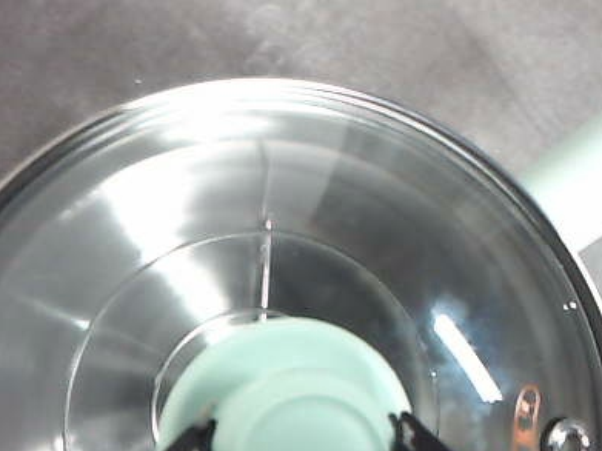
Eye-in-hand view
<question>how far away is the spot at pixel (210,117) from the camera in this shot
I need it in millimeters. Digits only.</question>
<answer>160</answer>
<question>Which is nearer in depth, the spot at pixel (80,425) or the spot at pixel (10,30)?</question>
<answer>spot at pixel (80,425)</answer>
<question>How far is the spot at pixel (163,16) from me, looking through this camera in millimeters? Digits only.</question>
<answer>309</answer>
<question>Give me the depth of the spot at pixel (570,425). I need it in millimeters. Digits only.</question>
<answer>156</answer>
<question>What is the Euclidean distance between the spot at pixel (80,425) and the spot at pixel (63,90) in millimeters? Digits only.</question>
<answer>172</answer>
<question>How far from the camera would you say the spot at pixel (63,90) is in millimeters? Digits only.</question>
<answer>297</answer>
